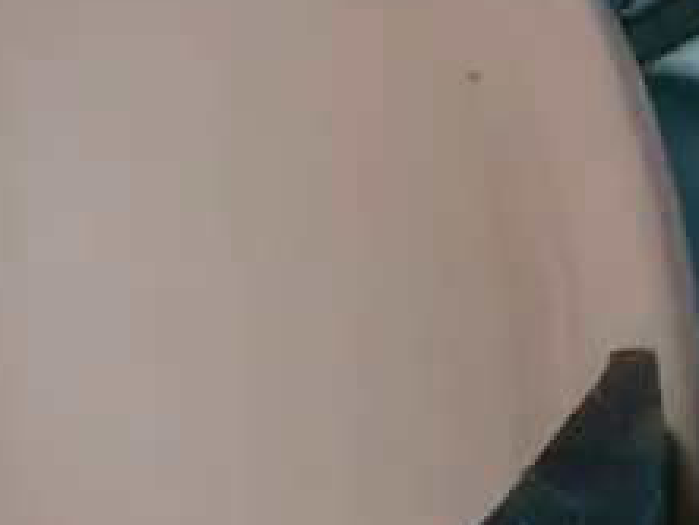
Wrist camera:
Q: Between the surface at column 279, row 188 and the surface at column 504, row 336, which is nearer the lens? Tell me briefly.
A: It looks like the surface at column 504, row 336 is nearer.
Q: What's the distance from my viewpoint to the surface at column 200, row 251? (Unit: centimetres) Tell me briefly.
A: That's 16.5 centimeters.
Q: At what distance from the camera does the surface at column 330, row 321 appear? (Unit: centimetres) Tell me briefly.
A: Roughly 15.0 centimeters.
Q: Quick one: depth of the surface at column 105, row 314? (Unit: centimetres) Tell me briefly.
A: Depth: 18.1 centimeters.
